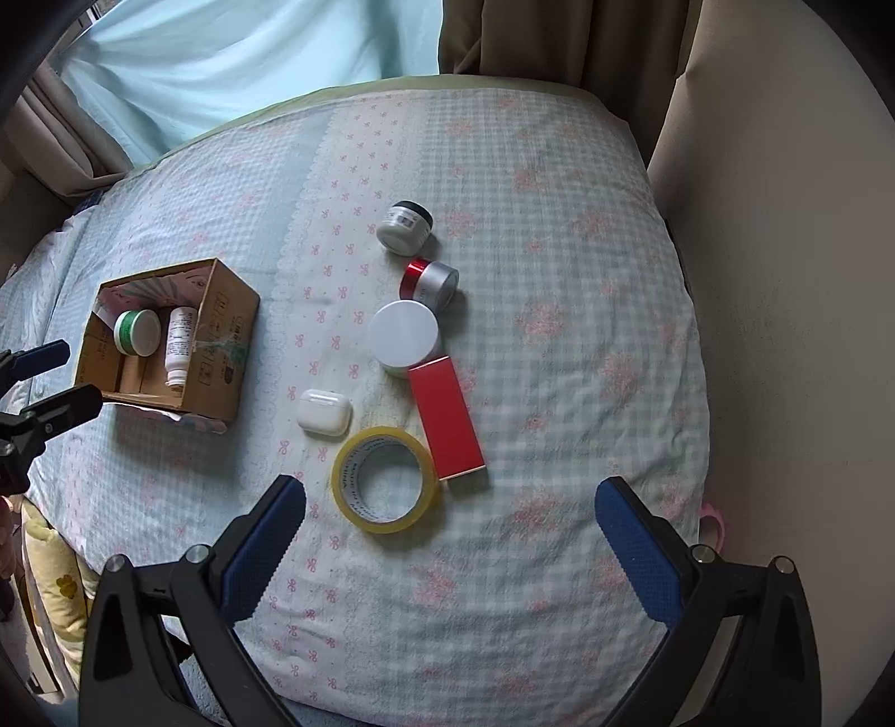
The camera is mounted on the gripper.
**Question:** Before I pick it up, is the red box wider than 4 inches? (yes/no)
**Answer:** No.

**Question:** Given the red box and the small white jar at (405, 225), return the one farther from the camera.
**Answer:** The small white jar.

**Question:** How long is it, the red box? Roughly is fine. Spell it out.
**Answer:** Four inches.

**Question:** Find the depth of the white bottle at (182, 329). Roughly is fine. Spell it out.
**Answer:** Thirteen inches.

